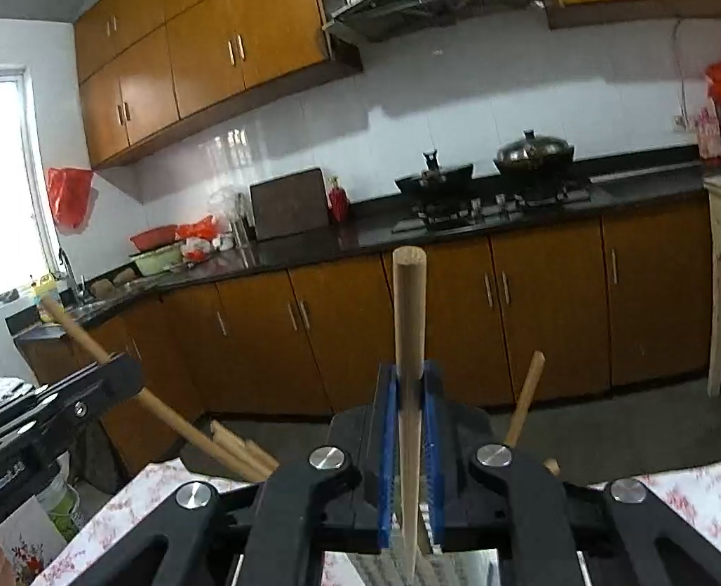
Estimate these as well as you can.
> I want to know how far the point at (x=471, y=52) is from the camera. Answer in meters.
1.632 m.
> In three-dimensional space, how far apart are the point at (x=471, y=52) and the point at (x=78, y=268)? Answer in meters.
Around 2.266 m.
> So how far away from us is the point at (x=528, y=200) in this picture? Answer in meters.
Approximately 1.426 m.
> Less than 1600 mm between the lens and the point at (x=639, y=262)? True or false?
true
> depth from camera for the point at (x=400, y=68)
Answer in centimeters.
The depth is 175.7 cm.
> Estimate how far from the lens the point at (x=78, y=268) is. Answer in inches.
Around 79.5 in.
